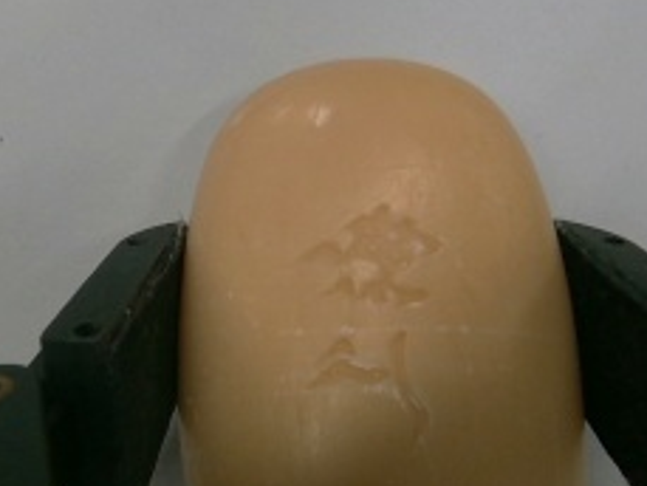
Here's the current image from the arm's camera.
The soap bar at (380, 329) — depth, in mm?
74 millimetres.

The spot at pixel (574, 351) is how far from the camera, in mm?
85 millimetres.

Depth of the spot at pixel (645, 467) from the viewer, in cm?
7.5 centimetres.

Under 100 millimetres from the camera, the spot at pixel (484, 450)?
Yes.

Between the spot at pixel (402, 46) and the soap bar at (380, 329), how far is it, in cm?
7.1 centimetres.

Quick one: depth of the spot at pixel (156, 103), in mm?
119 millimetres.

